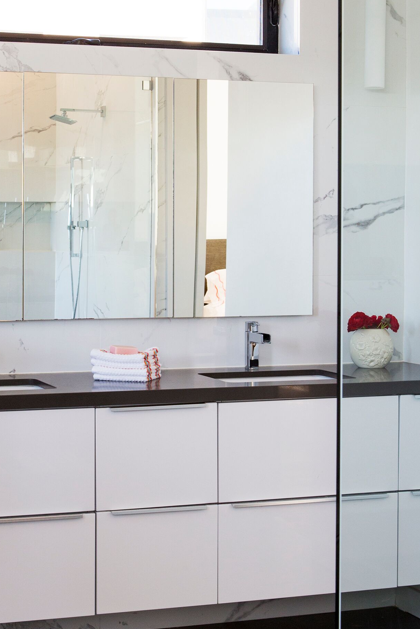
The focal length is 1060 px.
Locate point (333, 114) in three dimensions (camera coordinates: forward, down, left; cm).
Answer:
(395, -74, -46)

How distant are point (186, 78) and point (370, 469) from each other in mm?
2608

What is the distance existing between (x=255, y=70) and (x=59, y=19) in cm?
73

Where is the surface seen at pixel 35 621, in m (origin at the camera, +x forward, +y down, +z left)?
(3.39, 0.97, 0.55)

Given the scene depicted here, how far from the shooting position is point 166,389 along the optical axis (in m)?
3.22

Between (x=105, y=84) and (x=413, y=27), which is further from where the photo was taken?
(x=105, y=84)

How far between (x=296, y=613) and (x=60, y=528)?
115 centimetres

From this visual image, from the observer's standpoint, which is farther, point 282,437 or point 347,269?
point 282,437

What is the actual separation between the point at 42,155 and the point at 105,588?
1421mm

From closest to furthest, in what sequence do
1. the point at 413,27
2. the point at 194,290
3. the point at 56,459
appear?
the point at 413,27 < the point at 56,459 < the point at 194,290

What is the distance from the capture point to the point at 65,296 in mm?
3597

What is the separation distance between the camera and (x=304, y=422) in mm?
3420

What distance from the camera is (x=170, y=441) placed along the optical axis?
3.24 meters

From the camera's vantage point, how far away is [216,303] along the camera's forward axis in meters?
3.81

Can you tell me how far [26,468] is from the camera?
121 inches

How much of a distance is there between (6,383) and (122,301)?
0.50 metres

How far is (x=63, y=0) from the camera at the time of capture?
359 cm

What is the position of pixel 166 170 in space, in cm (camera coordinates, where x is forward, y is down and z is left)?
(373, -51, 15)

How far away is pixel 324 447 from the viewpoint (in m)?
3.46

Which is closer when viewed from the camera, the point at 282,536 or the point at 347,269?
the point at 347,269

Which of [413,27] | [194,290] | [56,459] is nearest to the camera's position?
[413,27]

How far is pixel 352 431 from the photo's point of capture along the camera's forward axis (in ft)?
4.52

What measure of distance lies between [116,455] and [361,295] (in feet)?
6.46
